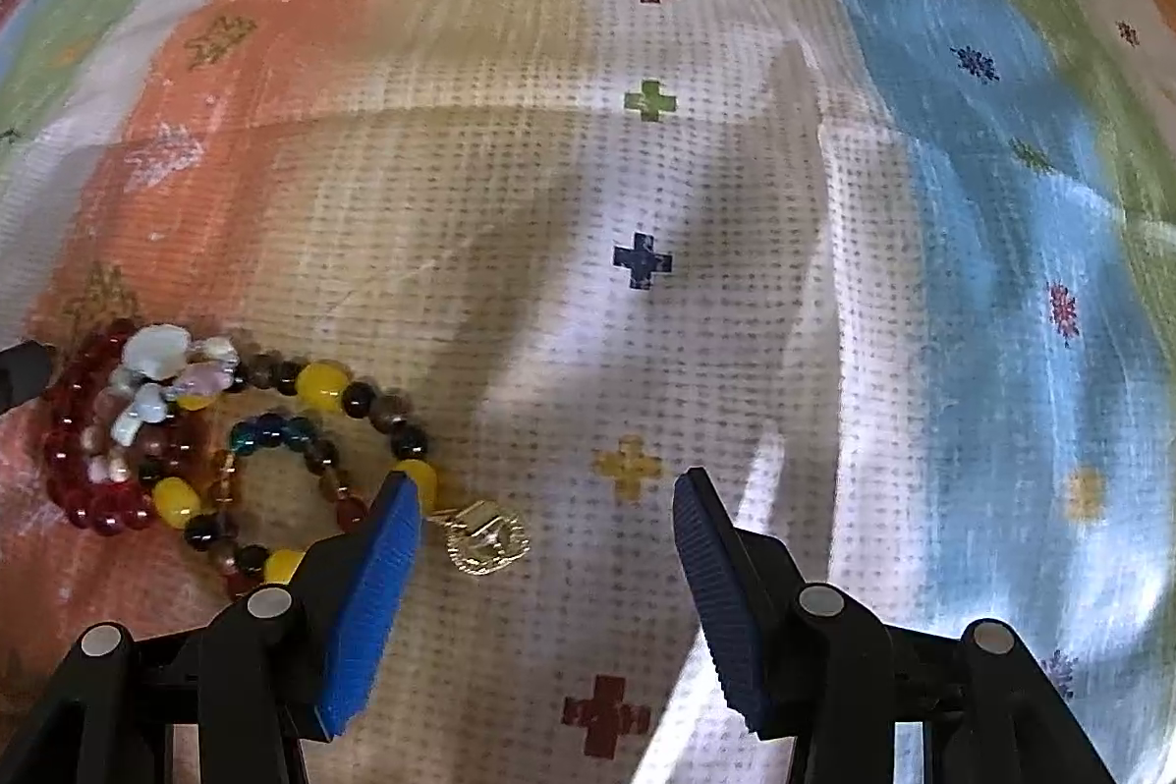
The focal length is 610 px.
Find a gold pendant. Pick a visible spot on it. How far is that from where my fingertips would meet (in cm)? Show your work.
Where the fingertips would meet: at (561, 509), depth: about 12.9 cm
Gold pendant: at (487, 537), depth: about 13.5 cm
Forward = object depth - fingertip depth = 13.5 - 12.9 = 0.6 cm
Right of the fingertips: about -1.7 cm
Down from the fingertips: about 0.9 cm
Straight-line distance = sqrt(forward^2 + right^2 + down^2) = sqrt(0.6^2 + (-1.7)^2 + 0.9^2) = 2.0 cm
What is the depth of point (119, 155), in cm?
19.9
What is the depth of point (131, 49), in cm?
22.8
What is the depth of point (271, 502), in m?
0.144
